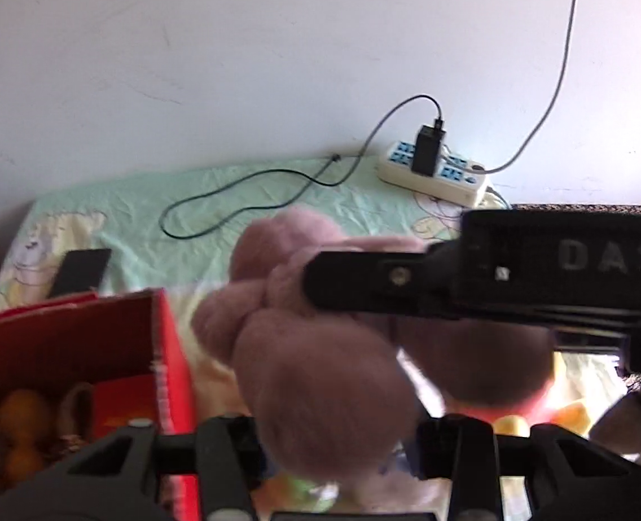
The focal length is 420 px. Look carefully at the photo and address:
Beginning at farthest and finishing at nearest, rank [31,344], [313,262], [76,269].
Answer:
1. [76,269]
2. [31,344]
3. [313,262]

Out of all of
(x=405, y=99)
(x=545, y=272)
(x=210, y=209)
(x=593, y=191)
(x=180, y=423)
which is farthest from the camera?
(x=593, y=191)

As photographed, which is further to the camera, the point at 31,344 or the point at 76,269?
the point at 76,269

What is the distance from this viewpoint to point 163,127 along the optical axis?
23.36 inches

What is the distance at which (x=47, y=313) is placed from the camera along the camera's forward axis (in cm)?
26.9

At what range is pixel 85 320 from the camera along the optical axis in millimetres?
284

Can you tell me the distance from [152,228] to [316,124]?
0.300 m

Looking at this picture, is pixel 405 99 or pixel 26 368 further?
pixel 405 99

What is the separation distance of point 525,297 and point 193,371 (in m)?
0.364

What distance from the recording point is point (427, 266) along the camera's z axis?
0.338 feet

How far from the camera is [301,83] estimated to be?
59.5cm

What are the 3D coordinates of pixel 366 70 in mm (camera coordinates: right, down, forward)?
(65, -293, 598)

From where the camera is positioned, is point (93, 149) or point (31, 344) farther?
point (93, 149)

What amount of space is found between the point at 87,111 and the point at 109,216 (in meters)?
0.169

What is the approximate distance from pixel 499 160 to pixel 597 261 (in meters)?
0.784

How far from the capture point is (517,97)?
2.193 feet

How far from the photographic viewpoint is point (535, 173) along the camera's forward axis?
80.2 cm

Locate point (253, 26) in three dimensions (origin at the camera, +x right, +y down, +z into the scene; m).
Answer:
(-0.098, -0.328, 0.519)

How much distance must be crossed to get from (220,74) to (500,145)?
1.706 feet

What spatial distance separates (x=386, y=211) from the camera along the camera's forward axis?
589 mm

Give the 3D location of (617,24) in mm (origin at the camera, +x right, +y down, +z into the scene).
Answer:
(553, -477, 566)

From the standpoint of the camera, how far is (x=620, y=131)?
752 millimetres

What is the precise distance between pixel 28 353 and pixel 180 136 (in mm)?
420
